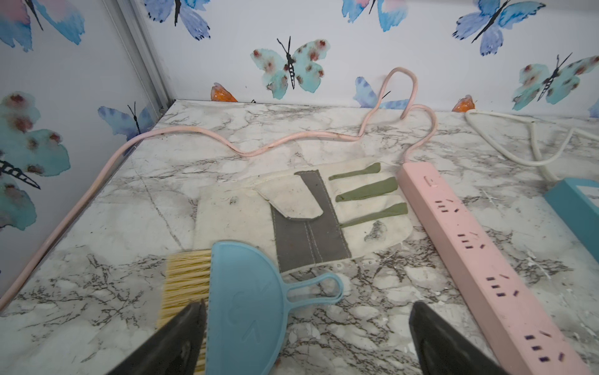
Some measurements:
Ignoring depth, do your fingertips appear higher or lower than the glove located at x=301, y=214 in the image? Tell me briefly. The fingertips are lower in the image.
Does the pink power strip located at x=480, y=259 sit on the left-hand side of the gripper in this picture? no
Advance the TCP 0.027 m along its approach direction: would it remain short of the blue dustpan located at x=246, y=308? yes
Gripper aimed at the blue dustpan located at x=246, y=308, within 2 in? no
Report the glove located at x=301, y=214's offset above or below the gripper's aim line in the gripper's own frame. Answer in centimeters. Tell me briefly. You'd move 4.6 cm down.
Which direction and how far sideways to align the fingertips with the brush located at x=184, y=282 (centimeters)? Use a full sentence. The left-right offset of the brush located at x=184, y=282 with respect to the end effector is 10.4 cm left.
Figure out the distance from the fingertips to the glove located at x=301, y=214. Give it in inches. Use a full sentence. The gap between the jaw tips and the glove located at x=301, y=214 is about 6.0 in.
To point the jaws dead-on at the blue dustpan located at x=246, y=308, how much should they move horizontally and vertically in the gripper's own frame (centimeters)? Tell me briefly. Shift 4.7 cm left and 7.7 cm down.
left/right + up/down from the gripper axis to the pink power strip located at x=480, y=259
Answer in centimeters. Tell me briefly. Move the gripper 16.6 cm right and 5.3 cm down.
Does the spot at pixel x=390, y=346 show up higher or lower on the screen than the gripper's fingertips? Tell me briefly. The spot at pixel x=390, y=346 is lower in the photo.
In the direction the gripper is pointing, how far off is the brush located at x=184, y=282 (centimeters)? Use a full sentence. Looking down the gripper's axis, the fingertips are behind the brush located at x=184, y=282 by 6.9 cm.
